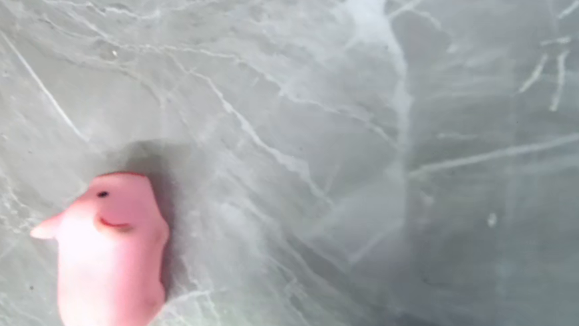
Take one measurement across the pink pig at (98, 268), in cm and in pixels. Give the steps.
Actual size ~ 3.5 cm
Endpoints: (57, 286), (166, 241)
Size in the image = sqrt((166 - 57)**2 + (286 - 241)**2) = 118 px
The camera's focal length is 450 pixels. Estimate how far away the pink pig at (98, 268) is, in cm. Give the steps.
Depth = focal length * actual size / size in the image = 450 * 3.5 / 118 = 13.3 cm
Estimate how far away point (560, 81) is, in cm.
10.4
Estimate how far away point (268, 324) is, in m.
0.127
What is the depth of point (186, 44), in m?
0.151
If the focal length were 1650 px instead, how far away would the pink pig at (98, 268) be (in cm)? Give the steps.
Depth = focal length * actual size / size in the image = 1650 * 3.5 / 118 = 48.9 cm
